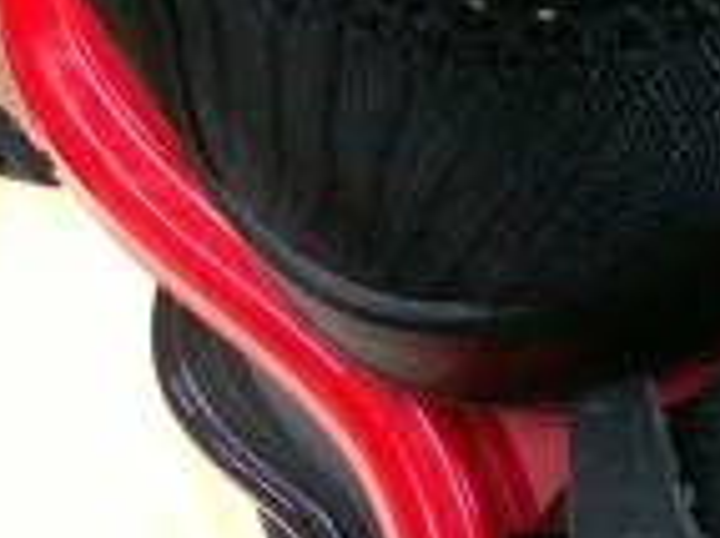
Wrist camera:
(1) How long would a straight line from the surface at column 208, row 17 to the surface at column 128, row 153 be, in metres? Round it. Format: JSON
Solution: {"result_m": 0.08}
(2) Could you check if the surface at column 616, row 57 is closer to the camera than 0.1 meters? Format: JSON
Solution: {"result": true}
(3) Looking at this photo, what's the depth of the surface at column 128, row 153, in metres? Round it. Format: JSON
Solution: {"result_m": 0.17}
(4) What's the 3D distance the surface at column 249, row 37 to the surface at column 103, row 168, in metres? Round it. Format: JSON
Solution: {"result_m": 0.09}
